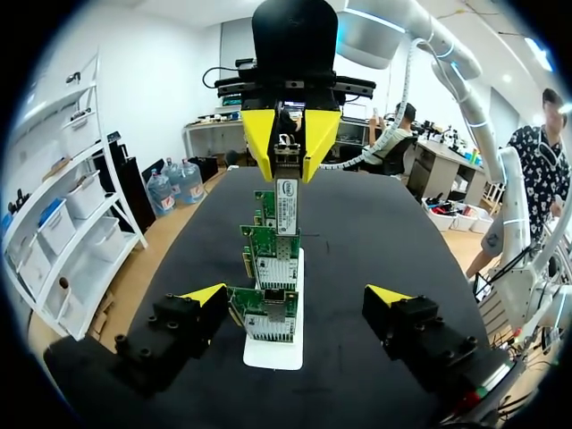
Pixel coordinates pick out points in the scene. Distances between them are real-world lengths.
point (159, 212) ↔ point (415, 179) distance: 2.84 m
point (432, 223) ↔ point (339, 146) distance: 2.25 m
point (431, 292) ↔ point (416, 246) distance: 0.13 m
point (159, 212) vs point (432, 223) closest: point (432, 223)
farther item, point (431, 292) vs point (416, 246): point (416, 246)
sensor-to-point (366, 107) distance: 2.40 m
